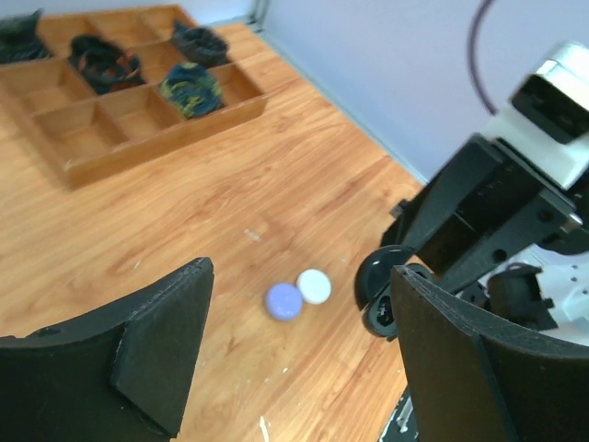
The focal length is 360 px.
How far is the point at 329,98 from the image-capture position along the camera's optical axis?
0.837 m

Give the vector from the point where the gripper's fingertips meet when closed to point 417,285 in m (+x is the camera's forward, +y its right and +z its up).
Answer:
(-0.035, 0.038, -0.001)

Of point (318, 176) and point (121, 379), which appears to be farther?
point (318, 176)

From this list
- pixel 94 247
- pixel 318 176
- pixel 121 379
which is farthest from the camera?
pixel 318 176

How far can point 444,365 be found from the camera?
0.090m

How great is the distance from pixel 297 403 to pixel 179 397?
339 millimetres

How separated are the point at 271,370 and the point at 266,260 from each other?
14.6 centimetres

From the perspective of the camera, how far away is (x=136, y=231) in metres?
0.451

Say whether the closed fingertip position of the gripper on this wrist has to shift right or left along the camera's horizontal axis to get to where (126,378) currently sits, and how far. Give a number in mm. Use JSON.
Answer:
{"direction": "left", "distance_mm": 38}

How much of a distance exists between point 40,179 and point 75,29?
0.889 feet

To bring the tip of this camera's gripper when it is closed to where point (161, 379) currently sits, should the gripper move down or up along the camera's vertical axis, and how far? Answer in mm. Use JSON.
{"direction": "down", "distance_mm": 25}

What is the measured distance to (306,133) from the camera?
0.683 metres

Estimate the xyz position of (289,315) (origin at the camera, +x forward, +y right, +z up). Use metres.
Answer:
(0.451, -0.013, -0.114)

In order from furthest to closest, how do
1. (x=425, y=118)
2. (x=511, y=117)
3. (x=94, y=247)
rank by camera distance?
(x=425, y=118) → (x=94, y=247) → (x=511, y=117)

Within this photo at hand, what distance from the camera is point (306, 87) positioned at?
76.3 centimetres

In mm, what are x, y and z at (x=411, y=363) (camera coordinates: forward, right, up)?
(116, 36, -45)

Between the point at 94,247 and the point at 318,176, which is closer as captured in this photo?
the point at 94,247

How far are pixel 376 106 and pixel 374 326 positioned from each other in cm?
70.8

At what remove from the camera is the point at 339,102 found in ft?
2.791

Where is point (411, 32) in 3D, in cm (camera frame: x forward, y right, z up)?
(69.1, 21.6, 37.1)

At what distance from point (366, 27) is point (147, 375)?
80.5 cm

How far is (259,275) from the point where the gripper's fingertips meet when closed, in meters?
0.343

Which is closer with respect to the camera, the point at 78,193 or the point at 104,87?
the point at 78,193

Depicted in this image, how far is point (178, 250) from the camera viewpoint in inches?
18.11

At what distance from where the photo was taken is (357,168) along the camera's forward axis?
2.249 feet

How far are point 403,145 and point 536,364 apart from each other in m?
0.813

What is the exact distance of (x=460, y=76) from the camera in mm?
676
